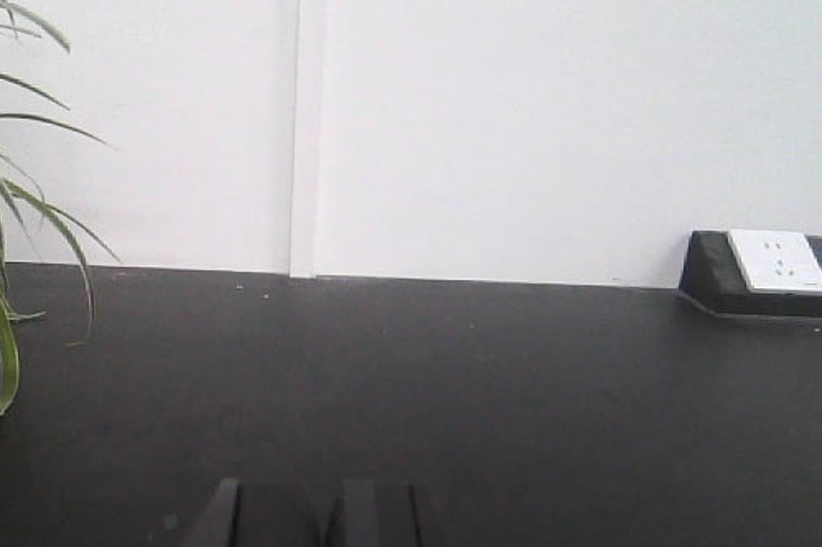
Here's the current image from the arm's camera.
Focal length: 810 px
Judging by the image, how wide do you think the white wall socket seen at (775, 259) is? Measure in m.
0.088 m
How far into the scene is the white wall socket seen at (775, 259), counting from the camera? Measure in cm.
87.3 cm
